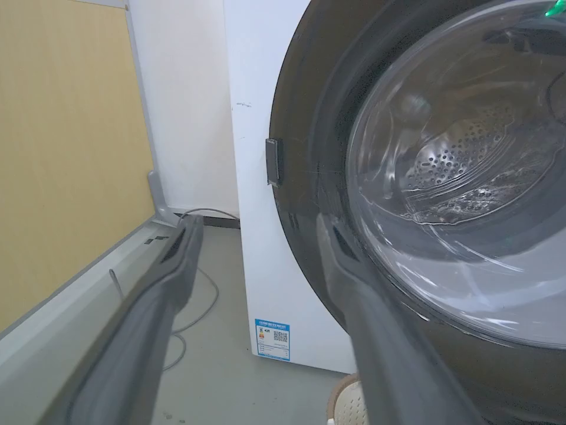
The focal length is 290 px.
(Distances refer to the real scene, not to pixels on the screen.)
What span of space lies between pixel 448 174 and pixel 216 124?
73.2 cm

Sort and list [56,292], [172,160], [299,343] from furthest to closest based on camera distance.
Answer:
[172,160] > [56,292] > [299,343]

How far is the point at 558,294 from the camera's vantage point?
410 millimetres

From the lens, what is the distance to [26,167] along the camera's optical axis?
0.612 metres

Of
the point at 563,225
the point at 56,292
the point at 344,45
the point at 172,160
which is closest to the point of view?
the point at 344,45

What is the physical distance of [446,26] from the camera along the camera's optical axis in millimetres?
298

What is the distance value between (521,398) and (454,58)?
45.0 centimetres

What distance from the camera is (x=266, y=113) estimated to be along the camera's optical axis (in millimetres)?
369

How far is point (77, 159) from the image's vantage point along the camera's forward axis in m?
0.739

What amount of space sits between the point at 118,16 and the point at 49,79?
308 mm

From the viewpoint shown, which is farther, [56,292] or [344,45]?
[56,292]

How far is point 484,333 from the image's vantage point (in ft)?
1.394

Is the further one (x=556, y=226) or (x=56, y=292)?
(x=56, y=292)

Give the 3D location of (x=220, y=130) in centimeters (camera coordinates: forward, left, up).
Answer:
(94.3, 21.0, 27.1)

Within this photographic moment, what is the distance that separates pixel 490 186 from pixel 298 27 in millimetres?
335

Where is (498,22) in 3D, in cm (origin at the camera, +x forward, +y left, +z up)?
(29.3, -22.4, 19.7)

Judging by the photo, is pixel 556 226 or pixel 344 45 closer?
pixel 344 45

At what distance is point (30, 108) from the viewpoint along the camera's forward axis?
0.593 meters

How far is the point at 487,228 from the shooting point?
0.427 metres

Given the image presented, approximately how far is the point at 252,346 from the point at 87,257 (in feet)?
1.896

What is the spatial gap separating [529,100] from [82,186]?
0.961 m

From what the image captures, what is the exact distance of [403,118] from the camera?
0.377 meters

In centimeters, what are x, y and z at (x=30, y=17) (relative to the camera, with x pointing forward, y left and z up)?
(54.8, 54.0, 41.8)
